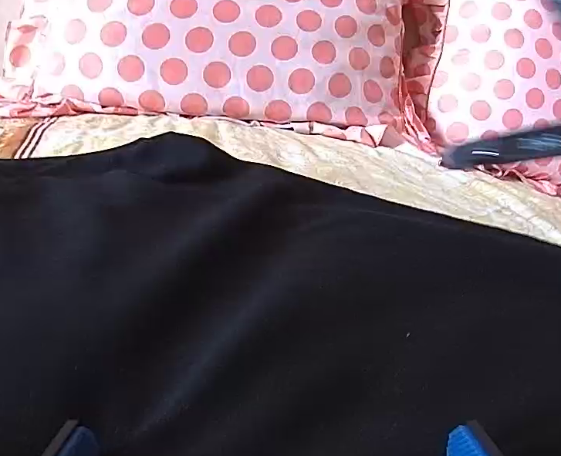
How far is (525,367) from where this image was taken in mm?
182

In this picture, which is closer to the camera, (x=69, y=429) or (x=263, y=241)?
(x=69, y=429)

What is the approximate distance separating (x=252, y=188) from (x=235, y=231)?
0.140ft

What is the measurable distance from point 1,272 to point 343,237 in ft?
0.558

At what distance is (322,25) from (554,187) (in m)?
0.382

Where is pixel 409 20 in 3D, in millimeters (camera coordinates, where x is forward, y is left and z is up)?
(619, -182, 304)

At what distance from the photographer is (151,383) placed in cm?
13.5

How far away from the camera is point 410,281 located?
0.771 ft

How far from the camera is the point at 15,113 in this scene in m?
0.424

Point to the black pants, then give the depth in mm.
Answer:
(199,355), 153 mm

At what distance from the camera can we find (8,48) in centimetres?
47.7

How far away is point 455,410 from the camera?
0.150m

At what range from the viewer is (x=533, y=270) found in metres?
0.273

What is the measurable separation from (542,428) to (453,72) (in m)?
0.535

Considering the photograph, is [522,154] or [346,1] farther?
[346,1]

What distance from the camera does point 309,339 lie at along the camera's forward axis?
17.3 centimetres

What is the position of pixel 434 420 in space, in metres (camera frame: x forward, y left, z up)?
(0.143, -0.052, -0.063)

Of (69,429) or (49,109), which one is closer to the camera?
(69,429)
